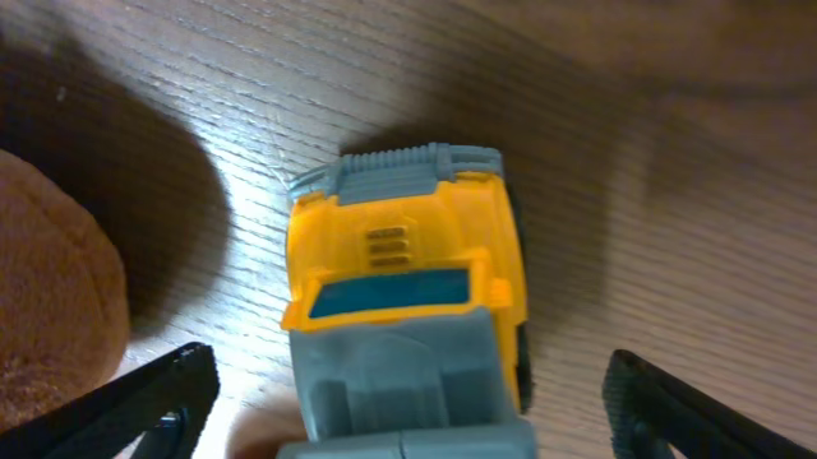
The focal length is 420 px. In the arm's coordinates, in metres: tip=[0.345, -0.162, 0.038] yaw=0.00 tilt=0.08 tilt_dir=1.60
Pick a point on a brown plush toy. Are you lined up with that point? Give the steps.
Brown plush toy: pixel (51, 293)
Spot straight below the gripper: (403, 379)
Gap right in the image ≈ -0.088 m
Gap up in the image ≈ 0.014 m
Image right, in the arm's axes = (cos(yaw), sin(yaw)) = (cos(0.00), sin(0.00)) = (1.000, 0.000)
Image up, in the arm's axes = (-sin(yaw), cos(yaw)) = (0.000, 1.000)
Move = gap right · image right + gap up · image up = -0.088 · (1.000, 0.000) + 0.014 · (0.000, 1.000) = (-0.088, 0.014) m
Target = tip + move = (0.345, -0.162) + (-0.088, 0.014) = (0.257, -0.148) m
Length of the move = √((-0.088)² + 0.014²) = 0.089 m
Lined up (within 0.02 m)? 0.089 ≥ 0.02, so no
